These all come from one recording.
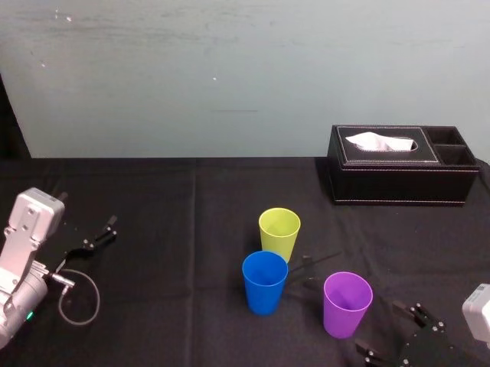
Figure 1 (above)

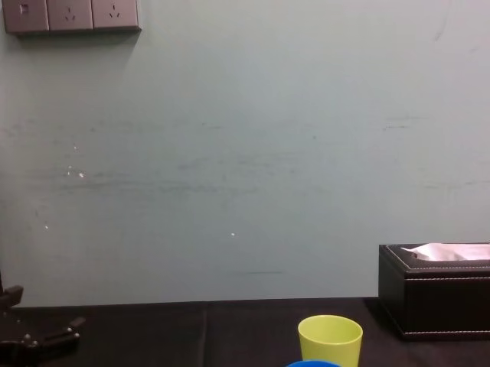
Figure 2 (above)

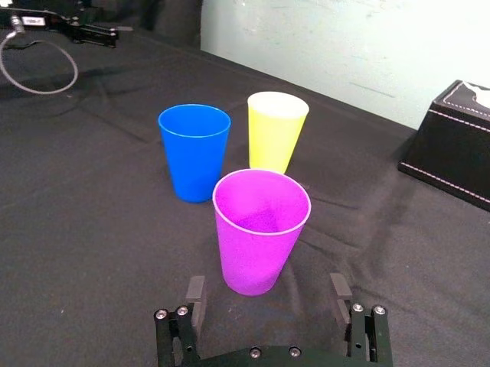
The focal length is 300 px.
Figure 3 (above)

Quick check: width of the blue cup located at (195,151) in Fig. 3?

54 millimetres.

